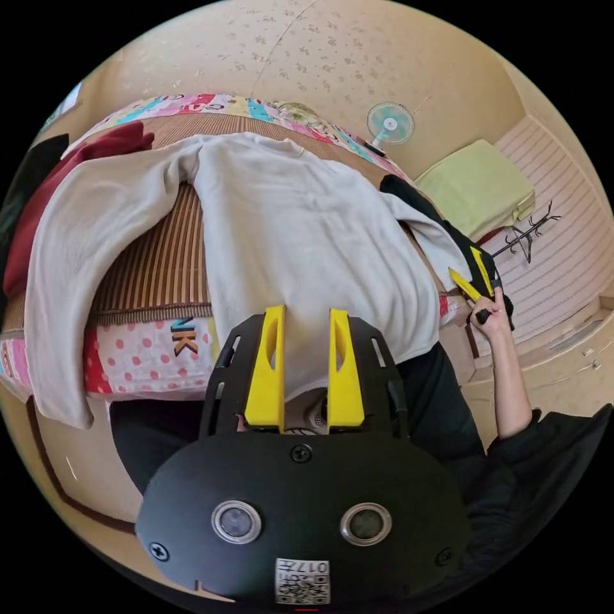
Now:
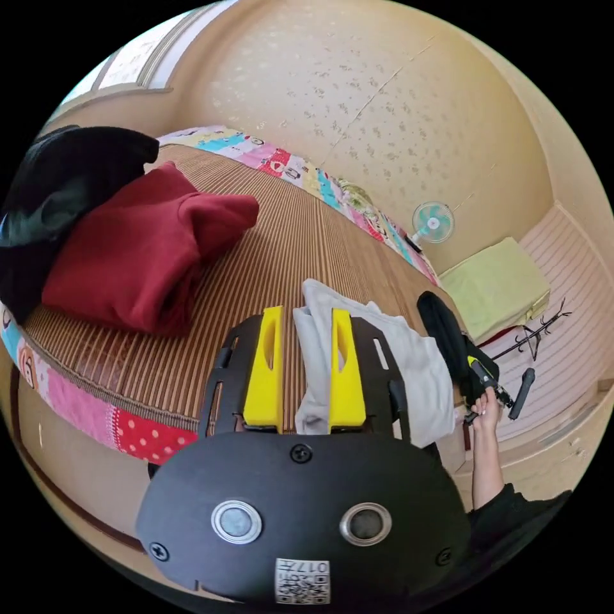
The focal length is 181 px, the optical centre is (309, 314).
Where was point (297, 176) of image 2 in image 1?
[221, 107]
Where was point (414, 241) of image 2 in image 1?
[374, 146]
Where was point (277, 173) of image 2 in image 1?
[197, 110]
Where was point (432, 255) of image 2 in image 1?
[397, 157]
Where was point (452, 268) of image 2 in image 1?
[426, 172]
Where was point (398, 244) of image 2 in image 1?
[354, 147]
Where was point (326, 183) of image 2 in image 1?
[258, 107]
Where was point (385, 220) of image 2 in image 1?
[337, 130]
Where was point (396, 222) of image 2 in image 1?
[351, 132]
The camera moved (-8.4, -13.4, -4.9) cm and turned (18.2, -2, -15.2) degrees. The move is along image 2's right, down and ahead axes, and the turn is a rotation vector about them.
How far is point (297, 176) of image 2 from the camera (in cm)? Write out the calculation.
Same point in image 1: (221, 107)
Lens distortion: too large to triangulate
Depth by eye ≈ 75.7 cm
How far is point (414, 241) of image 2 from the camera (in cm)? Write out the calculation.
Same point in image 1: (374, 146)
Lens distortion: too large to triangulate
Depth by eye ≈ 139.1 cm
